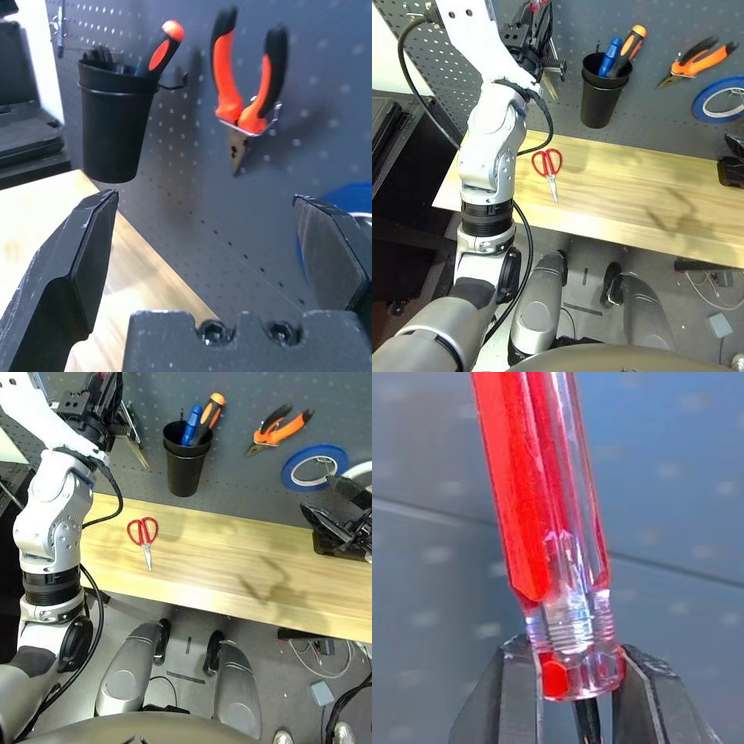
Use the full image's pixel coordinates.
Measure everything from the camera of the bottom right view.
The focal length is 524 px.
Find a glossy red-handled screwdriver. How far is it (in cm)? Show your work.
Location: (550, 512)
Endpoints: (496, 511), (595, 493)
Size in the image = √((595 − 496)² + (511 − 493)²) = 101 px
Real size ≈ 2.2 cm
Depth = focal length × real size ÷ size in the image = 524 × 2.2 ÷ 101 = 11.4 cm
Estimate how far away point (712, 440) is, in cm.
19.2
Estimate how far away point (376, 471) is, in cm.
17.6
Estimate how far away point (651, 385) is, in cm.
18.2
